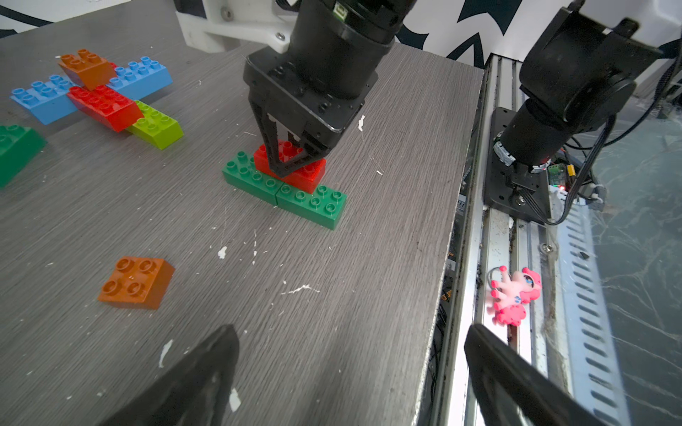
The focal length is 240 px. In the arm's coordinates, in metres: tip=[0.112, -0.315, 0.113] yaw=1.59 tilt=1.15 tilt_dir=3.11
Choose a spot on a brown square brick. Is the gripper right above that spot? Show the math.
Brown square brick: at (136, 282)
Spot straight below the gripper: (333, 370)
Error right in the image ≈ -0.147 m
Error up in the image ≈ 0.047 m
Image right, in the arm's axes = (cos(yaw), sin(yaw)) = (cos(1.59), sin(1.59)) = (-0.019, 1.000)
Image up, in the arm's axes = (-sin(yaw), cos(yaw)) = (-1.000, -0.019)
Move = error right × image right + error up × image up = -0.147 × (-0.019, 1.000) + 0.047 × (-1.000, -0.019) = (-0.044, -0.148) m
New position = tip + move = (0.112, -0.315) + (-0.044, -0.148) = (0.068, -0.463) m
Length of the move = √((-0.044)² + (-0.148)²) = 0.154 m
Lined up (within 0.02 m)? 0.154 ≥ 0.02, so no
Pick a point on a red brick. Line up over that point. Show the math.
Red brick: at (313, 175)
Spot straight below the gripper: (333, 370)
Error right in the image ≈ -0.026 m
Error up in the image ≈ 0.145 m
Image right, in the arm's axes = (cos(yaw), sin(yaw)) = (cos(1.59), sin(1.59)) = (-0.019, 1.000)
Image up, in the arm's axes = (-sin(yaw), cos(yaw)) = (-1.000, -0.019)
Move = error right × image right + error up × image up = -0.026 × (-0.019, 1.000) + 0.145 × (-1.000, -0.019) = (-0.145, -0.029) m
New position = tip + move = (0.112, -0.315) + (-0.145, -0.029) = (-0.033, -0.344) m
Length of the move = √((-0.145)² + (-0.029)²) = 0.148 m
Lined up before moving (within 0.02 m)? 0.148 ≥ 0.02, so no
